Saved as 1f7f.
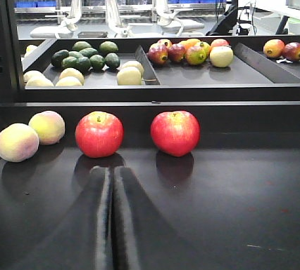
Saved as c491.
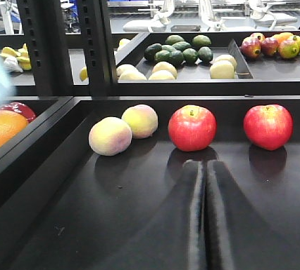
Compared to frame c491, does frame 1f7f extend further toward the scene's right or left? right
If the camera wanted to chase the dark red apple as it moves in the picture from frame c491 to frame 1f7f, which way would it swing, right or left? left
